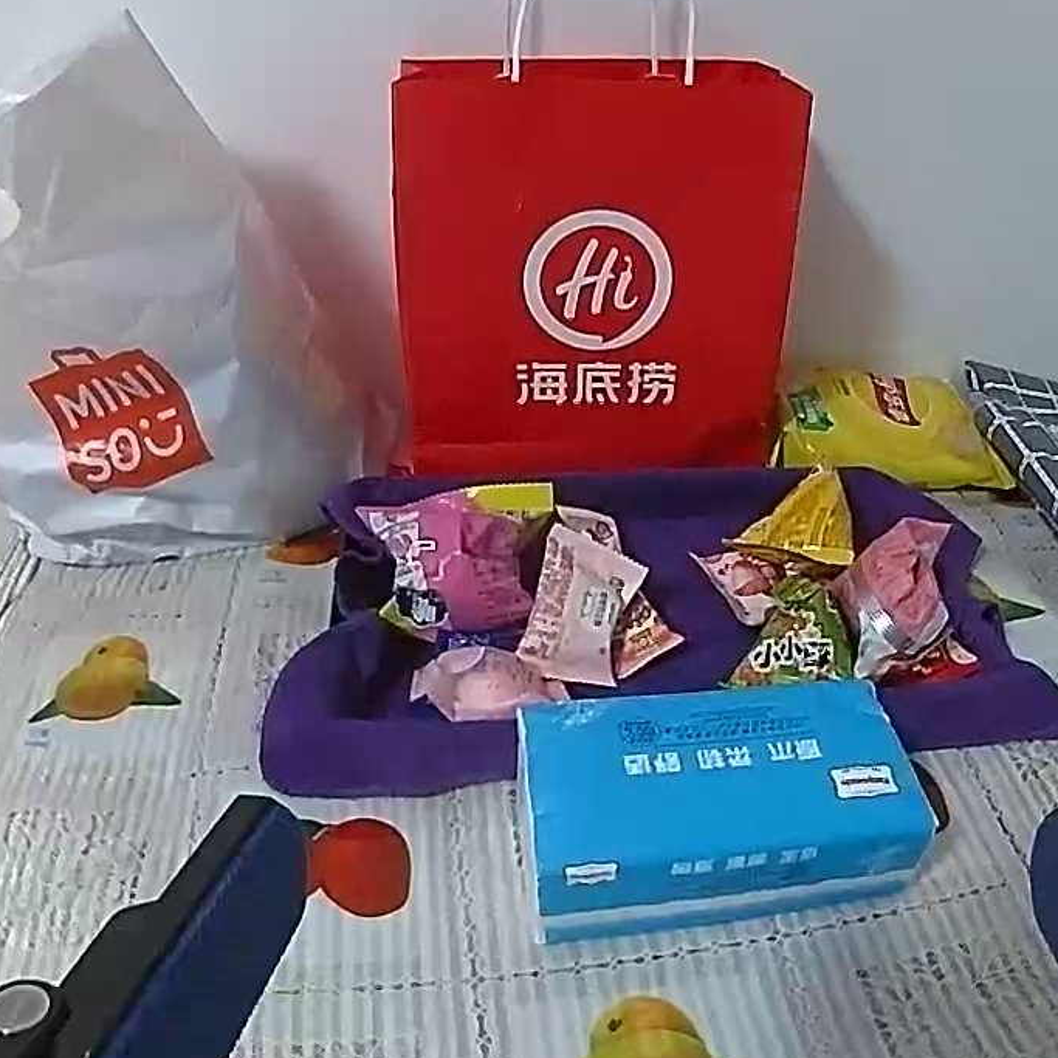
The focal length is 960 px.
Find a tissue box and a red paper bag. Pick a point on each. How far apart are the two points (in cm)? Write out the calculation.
Tissue box: at (665, 807), depth ≈ 34.3 cm
Red paper bag: at (595, 220), depth ≈ 50.2 cm
Offset across the image ≈ 27.7 cm
Depth offset = 50.2 − 34.3 = 15.9 cm
Distance = √(offset across the image² + depth offset²) = √(27.7² + 15.9²) = 31.9 cm
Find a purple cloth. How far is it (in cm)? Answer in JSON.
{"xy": [346, 730], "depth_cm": 39.0}
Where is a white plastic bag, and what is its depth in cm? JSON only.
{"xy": [106, 304], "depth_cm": 40.8}
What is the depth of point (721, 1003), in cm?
33.6
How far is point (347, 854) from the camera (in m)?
0.378
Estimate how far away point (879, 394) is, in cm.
66.9
